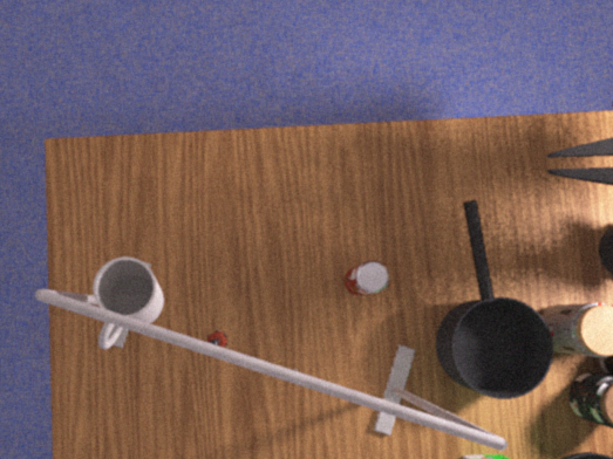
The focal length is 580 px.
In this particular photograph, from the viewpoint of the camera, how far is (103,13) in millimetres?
1966

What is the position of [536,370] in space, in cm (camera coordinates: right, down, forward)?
(39.2, 24.4, 102.3)

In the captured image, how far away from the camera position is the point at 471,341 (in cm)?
108.0

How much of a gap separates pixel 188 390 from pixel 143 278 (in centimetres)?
37.2

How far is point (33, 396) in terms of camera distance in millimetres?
1759

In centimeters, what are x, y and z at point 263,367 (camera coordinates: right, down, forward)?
(-4.5, 14.3, 59.2)

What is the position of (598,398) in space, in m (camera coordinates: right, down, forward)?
(0.484, 0.284, 1.000)

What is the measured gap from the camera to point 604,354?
961 mm

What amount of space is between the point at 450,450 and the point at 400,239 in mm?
392

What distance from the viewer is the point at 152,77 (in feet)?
6.398

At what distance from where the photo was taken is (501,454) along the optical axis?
41.53 inches

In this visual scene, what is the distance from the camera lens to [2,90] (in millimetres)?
1894

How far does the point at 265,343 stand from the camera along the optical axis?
1.046 meters

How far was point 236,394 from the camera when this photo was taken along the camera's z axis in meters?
1.027
